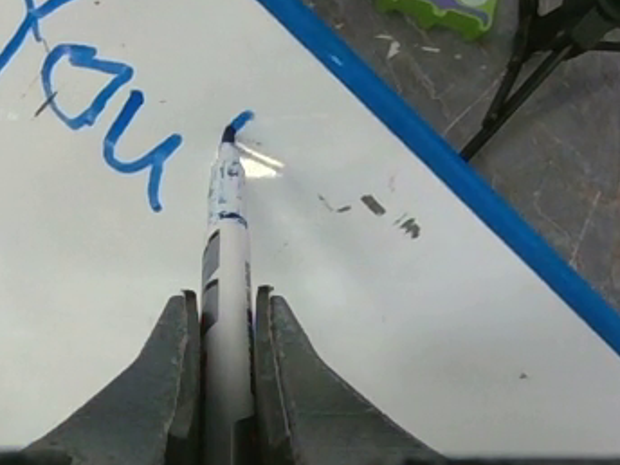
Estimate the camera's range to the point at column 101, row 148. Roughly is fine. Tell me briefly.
From the viewpoint of this photo, the point at column 101, row 148 is 20 centimeters away.
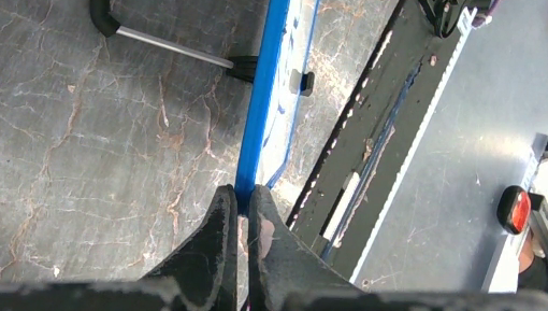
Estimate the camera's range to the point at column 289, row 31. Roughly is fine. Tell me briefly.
From the viewpoint of this photo, the point at column 289, row 31 is 15 centimeters away.
